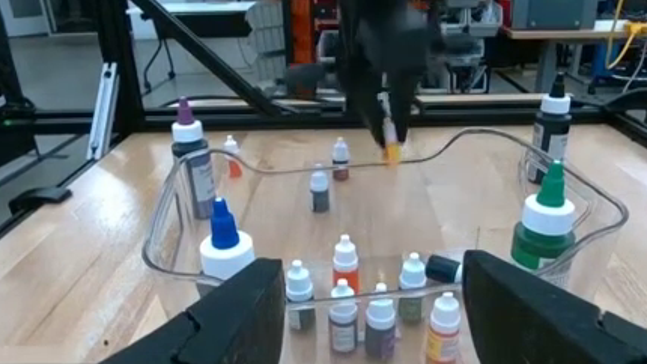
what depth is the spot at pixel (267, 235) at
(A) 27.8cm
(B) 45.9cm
B
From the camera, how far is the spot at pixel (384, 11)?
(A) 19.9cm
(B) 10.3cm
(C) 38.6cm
C
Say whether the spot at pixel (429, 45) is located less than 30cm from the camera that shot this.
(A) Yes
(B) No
B
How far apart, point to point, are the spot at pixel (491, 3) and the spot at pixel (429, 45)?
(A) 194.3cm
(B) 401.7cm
A
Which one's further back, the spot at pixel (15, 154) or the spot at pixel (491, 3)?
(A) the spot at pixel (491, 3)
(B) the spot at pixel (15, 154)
B
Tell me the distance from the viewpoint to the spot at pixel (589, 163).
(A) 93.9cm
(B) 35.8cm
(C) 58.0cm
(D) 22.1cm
C
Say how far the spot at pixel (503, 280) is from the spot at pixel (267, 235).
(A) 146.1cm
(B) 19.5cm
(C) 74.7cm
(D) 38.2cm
D
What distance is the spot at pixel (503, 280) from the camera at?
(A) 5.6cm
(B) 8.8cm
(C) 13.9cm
B
